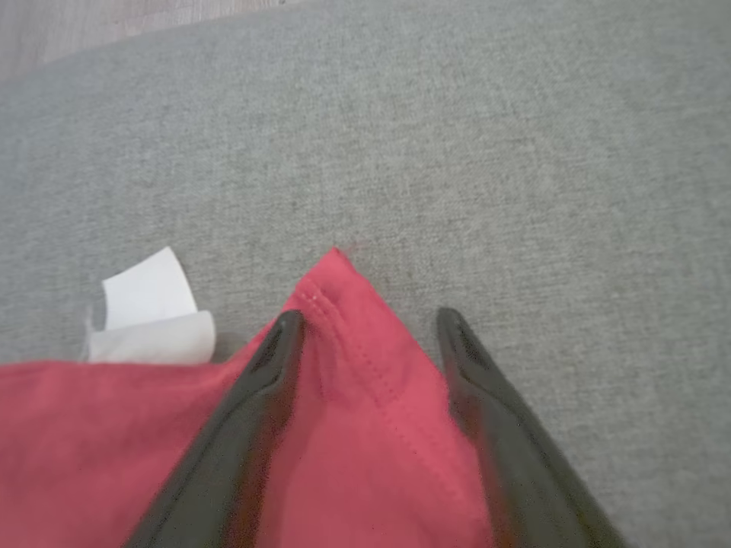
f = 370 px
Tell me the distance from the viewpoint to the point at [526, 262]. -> 11.5 cm.
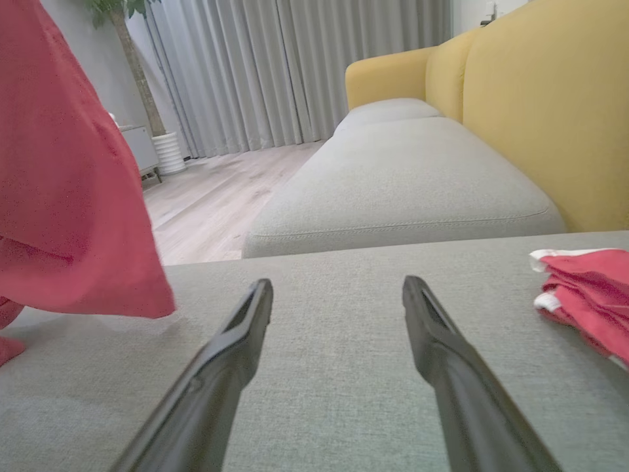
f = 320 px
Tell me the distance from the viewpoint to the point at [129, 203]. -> 26.0 cm.
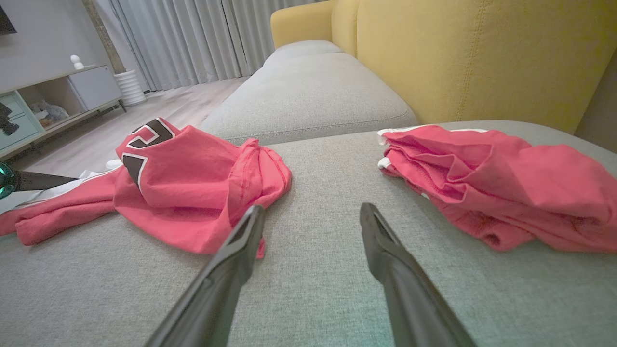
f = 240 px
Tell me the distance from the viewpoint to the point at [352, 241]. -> 18.1 cm.
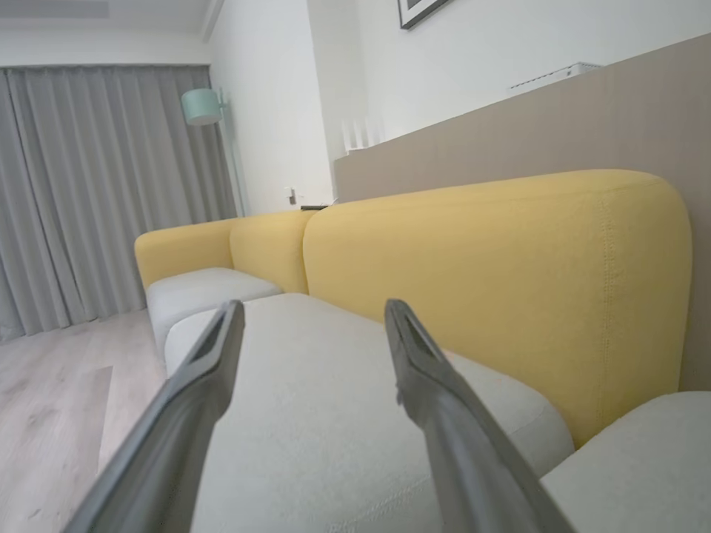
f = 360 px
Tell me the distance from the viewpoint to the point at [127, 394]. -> 142.0 cm.
